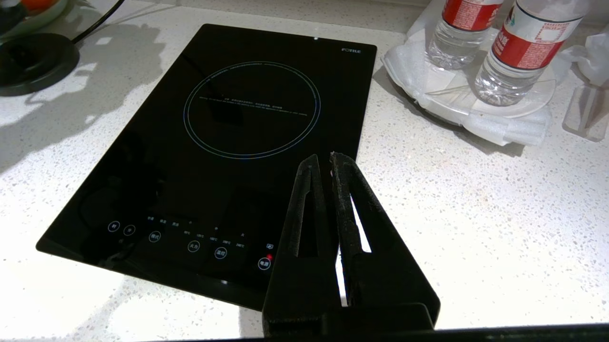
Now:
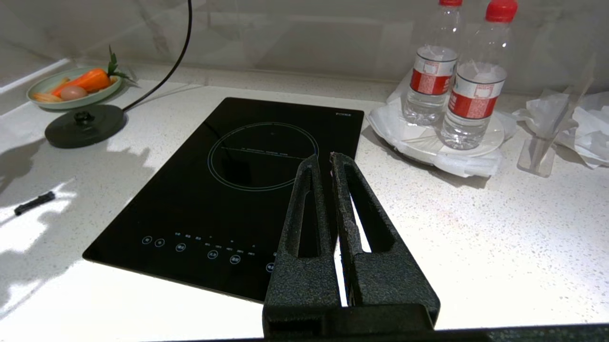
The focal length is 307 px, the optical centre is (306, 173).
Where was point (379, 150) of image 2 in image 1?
[395, 101]
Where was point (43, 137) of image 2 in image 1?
out of view
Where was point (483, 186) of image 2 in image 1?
[520, 153]
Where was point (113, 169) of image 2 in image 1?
[67, 127]
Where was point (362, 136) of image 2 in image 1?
[374, 81]
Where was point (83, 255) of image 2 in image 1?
[38, 246]
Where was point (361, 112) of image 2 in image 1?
[373, 47]
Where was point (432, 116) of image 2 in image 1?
[466, 58]
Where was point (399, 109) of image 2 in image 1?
[424, 47]
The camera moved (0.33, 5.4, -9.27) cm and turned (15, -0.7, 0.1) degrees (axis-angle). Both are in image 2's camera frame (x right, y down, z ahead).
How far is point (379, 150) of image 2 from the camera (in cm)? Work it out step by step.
Match in image 1: (395, 101)
Lens distortion: small
Without the rotation = (395, 101) rotated by (-15, 0.7, -0.1) degrees = (397, 182)
Disparity in y = 182 - 150 = 32 px
Pixels from centre = 182 - 173 = 9 px
Depth = (focal length * move down - pixels from centre * move ahead) / disparity = (307 * 5.4 - 9 * (-9.27)) / 32 = (1657.8 - (-83.43)) / 32 = 1741.23 / 32 = 54.4 cm
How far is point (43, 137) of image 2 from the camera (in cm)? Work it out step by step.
Match in image 1: out of view, so can't triangulate
Depth by eye ≈ 60.3 cm
